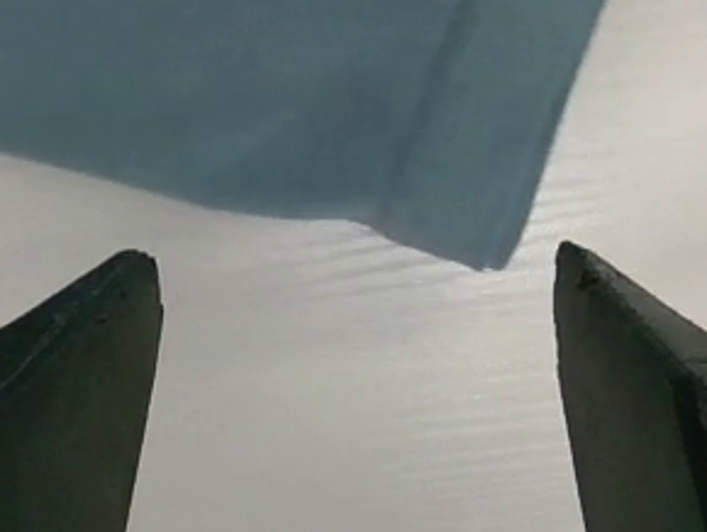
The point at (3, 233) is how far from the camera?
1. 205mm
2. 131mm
1
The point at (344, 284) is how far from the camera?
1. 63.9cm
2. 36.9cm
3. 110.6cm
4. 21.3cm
4
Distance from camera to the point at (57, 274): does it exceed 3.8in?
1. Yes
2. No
1
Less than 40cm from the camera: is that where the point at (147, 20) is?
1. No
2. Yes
2
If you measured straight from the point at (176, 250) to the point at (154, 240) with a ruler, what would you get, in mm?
5mm
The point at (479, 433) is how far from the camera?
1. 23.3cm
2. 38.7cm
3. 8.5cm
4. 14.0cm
1
